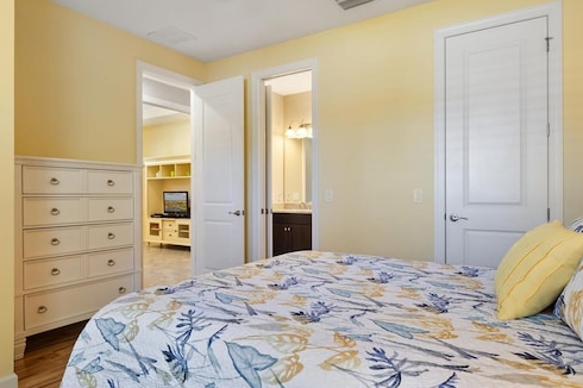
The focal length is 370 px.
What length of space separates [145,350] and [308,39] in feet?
10.7

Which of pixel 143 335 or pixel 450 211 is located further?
pixel 450 211

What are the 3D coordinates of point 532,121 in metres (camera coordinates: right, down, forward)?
(1.72, -0.51, 2.67)

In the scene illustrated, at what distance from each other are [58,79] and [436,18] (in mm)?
3140

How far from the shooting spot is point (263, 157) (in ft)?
13.0

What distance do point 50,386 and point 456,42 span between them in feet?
11.8

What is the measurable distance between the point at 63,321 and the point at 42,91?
181 centimetres

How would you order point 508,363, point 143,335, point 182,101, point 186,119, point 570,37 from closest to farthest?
point 508,363, point 143,335, point 570,37, point 182,101, point 186,119

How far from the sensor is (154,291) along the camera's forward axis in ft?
4.83

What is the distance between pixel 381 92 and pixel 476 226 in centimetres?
137

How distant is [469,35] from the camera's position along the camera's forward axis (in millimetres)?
2895

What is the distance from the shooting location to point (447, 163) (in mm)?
2964

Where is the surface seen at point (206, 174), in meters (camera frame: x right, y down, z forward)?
(-0.96, -0.22, 4.17)

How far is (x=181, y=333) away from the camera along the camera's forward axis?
1079mm

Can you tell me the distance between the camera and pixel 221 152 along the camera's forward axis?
4063 mm

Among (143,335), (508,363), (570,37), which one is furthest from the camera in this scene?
(570,37)

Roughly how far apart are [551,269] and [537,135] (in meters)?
1.93

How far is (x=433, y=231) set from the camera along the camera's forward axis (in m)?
3.01

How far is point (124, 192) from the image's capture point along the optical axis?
310 cm

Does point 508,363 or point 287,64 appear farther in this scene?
point 287,64

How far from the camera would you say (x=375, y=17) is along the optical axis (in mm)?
3274

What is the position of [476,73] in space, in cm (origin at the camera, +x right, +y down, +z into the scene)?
(142, -93, 287)

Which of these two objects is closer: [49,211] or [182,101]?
[49,211]
